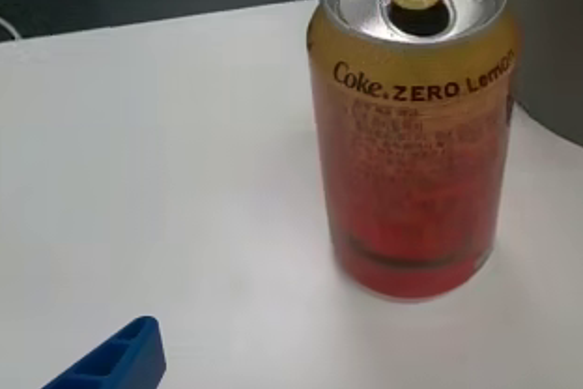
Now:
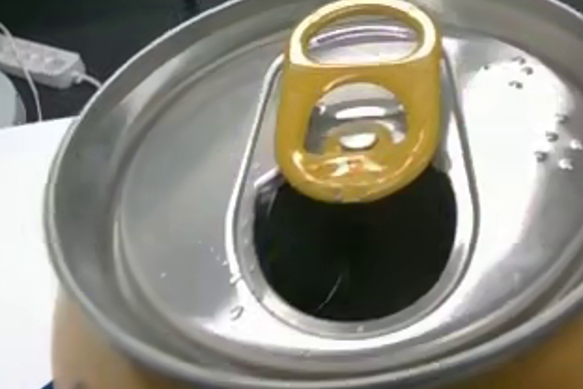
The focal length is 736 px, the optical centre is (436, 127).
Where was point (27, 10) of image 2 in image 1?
out of view
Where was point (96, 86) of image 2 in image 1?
[3, 26]
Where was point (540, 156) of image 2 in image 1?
out of view
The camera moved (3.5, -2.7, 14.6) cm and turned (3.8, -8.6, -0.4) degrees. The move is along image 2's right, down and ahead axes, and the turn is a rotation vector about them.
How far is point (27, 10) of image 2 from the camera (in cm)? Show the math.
In image 1: out of view, so can't triangulate
Depth by eye ≈ 176.5 cm
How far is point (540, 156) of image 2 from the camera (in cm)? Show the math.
In image 1: out of view, so can't triangulate
Depth by eye ≈ 6.7 cm
